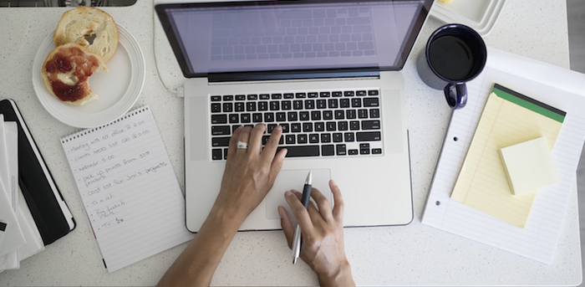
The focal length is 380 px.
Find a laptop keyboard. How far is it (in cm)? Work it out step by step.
Position in the image: (302, 121)
Edges: (212, 118), (381, 126)
Size in pixels = √((381 − 212)² + (126 − 118)²) = 169 px
Real size ≈ 26.5 cm
Distance = focal length × real size ÷ size in pixels = 380 × 26.5 ÷ 169 = 59.6 cm
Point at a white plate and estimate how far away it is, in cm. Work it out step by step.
Position in the image: (101, 84)
Edges: (41, 103), (144, 69)
Size in pixels = √((144 − 41)² + (103 − 69)²) = 108 px
Real size ≈ 17.5 cm
Distance = focal length × real size ÷ size in pixels = 380 × 17.5 ÷ 108 = 61.6 cm
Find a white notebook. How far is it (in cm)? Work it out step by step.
Position in the image: (562, 157)
Edges: (489, 244), (539, 62)
Size in pixels = √((539 − 489)² + (244 − 62)²) = 189 px
Real size ≈ 29.9 cm
Distance = focal length × real size ÷ size in pixels = 380 × 29.9 ÷ 189 = 60.1 cm
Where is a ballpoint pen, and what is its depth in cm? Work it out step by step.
Position in the image: (298, 228)
Edges: (293, 263), (310, 171)
Size in pixels = √((310 − 293)² + (263 − 171)²) = 94 px
Real size ≈ 13.7 cm
Distance = focal length × real size ÷ size in pixels = 380 × 13.7 ÷ 94 = 55.4 cm
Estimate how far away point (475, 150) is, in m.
0.606
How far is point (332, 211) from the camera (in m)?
0.586
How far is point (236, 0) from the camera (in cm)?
45.9
